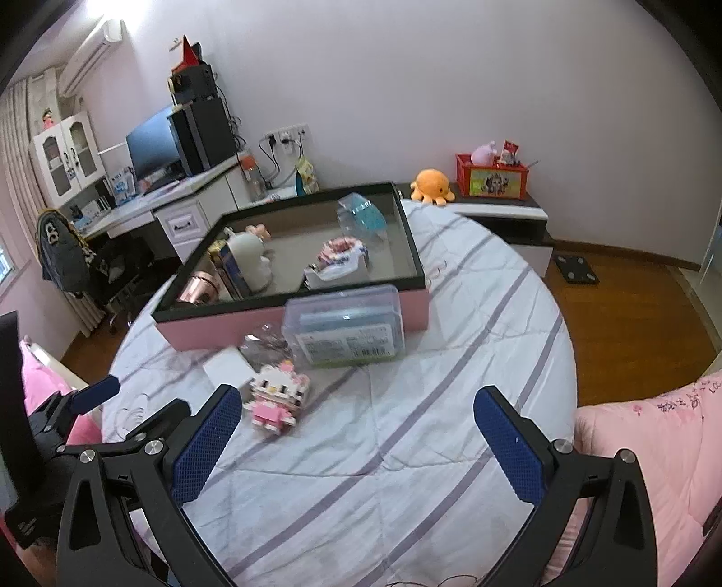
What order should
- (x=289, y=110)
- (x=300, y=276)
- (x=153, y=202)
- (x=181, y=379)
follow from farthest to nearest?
(x=289, y=110) > (x=153, y=202) > (x=300, y=276) > (x=181, y=379)

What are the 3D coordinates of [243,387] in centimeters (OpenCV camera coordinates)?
(-9.2, 6.4, 20.9)

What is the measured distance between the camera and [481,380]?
19.7cm

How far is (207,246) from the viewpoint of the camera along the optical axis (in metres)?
0.358

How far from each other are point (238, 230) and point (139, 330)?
0.224 m

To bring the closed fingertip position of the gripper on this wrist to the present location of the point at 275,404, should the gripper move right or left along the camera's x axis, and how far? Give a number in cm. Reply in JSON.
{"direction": "left", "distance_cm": 6.1}

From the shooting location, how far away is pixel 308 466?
0.171 m

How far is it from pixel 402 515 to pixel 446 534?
0.031m

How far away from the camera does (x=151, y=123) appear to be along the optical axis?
1.013 metres

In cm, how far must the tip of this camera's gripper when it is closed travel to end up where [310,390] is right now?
10.0

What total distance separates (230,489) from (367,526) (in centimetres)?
10.3

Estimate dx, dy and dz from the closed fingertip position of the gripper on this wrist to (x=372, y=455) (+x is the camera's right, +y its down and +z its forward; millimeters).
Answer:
(10, 63, 42)

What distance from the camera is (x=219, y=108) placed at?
40.21 inches

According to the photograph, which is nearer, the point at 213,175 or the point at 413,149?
the point at 213,175

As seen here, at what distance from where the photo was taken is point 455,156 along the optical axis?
1.190 meters

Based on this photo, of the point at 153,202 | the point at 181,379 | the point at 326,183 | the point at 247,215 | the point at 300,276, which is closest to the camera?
the point at 181,379

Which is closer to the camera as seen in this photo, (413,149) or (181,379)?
(181,379)

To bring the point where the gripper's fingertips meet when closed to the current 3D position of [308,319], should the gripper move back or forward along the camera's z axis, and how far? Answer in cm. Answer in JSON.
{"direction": "forward", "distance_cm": 7.1}

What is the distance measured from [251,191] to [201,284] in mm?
1280

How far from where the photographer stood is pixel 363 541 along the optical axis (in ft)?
0.416

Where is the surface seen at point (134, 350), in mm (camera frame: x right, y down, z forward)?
(-294, 54, 281)

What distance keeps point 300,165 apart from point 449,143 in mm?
751

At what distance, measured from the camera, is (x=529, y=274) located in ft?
0.894

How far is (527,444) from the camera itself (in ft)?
0.213

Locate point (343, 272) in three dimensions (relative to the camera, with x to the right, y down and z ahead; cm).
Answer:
(-1.1, -3.2, 23.8)

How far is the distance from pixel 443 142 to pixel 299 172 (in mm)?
725

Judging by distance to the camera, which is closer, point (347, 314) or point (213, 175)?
point (347, 314)
